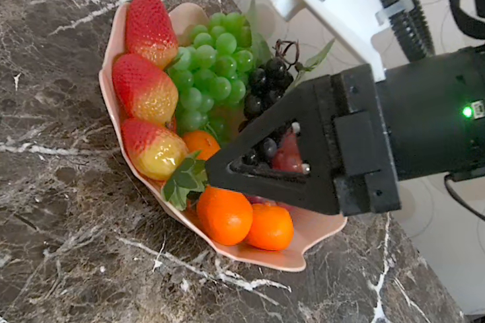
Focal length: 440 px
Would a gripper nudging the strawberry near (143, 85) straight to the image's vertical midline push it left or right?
right

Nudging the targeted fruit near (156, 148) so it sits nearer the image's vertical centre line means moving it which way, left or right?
right

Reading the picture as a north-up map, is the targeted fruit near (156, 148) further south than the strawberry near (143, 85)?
yes

